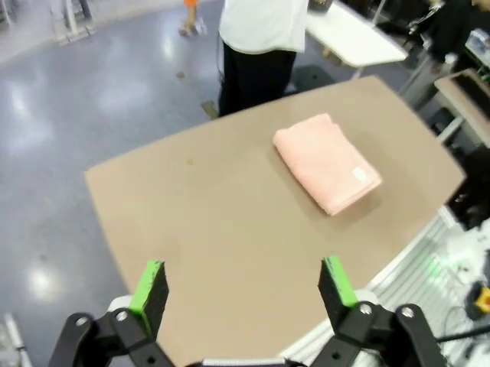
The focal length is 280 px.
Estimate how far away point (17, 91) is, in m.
1.781
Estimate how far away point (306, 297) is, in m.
0.564
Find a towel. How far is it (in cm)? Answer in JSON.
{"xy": [327, 160], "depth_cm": 69.4}
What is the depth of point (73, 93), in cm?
185.5
